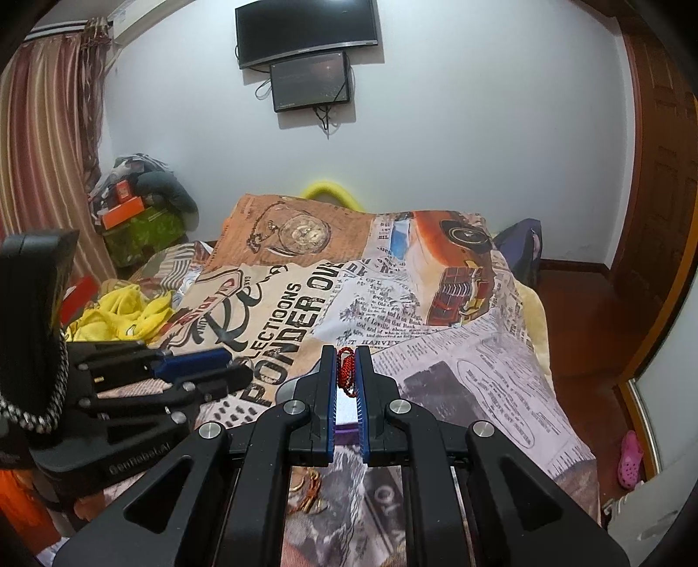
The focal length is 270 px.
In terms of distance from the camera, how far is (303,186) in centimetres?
142.3

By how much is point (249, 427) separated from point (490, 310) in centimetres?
40.2

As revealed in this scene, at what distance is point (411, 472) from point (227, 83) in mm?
1728

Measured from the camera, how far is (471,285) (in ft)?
1.437

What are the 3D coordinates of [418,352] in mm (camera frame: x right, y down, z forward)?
(94, 77, 307)

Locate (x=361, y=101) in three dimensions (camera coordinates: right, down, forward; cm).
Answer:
(11.1, -93.3, 111.3)

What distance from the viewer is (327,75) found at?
0.996 meters

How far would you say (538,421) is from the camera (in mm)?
191

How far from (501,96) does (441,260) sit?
3.813ft

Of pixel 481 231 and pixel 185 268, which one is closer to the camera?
pixel 481 231

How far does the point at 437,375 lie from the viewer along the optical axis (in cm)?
27.0

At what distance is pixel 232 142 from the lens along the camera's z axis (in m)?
1.310

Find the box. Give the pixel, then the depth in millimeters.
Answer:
(347, 432), 206 millimeters

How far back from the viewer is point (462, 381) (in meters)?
0.257

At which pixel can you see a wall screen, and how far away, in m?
(310, 83), 1.029 m

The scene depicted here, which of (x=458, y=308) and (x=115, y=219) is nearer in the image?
(x=458, y=308)

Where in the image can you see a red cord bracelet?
(347, 371)

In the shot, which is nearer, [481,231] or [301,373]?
[301,373]

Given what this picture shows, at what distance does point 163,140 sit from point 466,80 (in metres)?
1.853

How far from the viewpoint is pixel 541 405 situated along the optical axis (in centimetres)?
20.5
